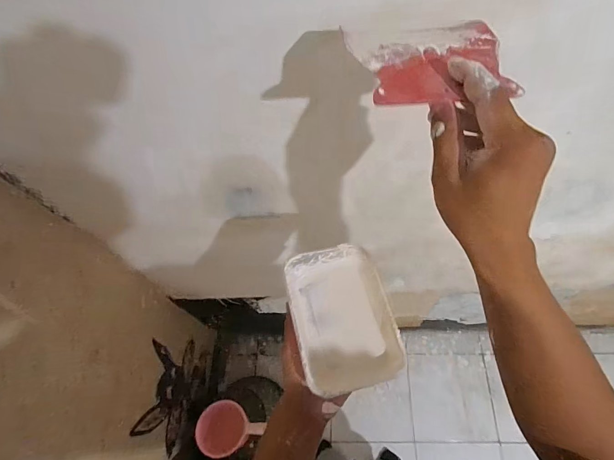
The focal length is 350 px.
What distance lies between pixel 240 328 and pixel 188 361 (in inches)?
11.21

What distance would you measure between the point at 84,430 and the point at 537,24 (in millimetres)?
920

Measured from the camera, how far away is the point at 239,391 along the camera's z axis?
1312 millimetres

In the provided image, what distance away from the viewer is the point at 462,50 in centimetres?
26.8

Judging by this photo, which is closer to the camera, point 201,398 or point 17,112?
point 17,112

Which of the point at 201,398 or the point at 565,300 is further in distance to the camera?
the point at 201,398

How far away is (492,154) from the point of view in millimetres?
218

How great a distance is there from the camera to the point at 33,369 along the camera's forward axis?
1.965 feet

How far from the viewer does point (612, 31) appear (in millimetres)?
321

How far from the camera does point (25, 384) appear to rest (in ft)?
1.91

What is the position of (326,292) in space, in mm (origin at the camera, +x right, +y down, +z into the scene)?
(28, 82, 460)

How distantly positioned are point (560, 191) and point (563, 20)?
32.2 cm

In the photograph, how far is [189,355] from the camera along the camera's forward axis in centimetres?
112.6

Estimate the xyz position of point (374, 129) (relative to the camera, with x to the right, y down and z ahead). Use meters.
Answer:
(0.088, -0.129, 0.449)

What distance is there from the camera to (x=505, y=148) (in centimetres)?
21.4

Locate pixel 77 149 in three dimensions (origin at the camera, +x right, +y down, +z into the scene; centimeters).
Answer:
(-39.3, -13.8, 65.0)

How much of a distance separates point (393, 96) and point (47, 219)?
2.151 ft

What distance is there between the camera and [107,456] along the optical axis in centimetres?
75.5

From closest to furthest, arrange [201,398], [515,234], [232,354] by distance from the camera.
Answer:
[515,234]
[201,398]
[232,354]

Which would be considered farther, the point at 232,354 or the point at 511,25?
the point at 232,354

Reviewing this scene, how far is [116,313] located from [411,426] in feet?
3.32

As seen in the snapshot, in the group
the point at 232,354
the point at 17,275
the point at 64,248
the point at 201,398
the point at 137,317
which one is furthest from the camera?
the point at 232,354

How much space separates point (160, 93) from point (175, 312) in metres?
0.70
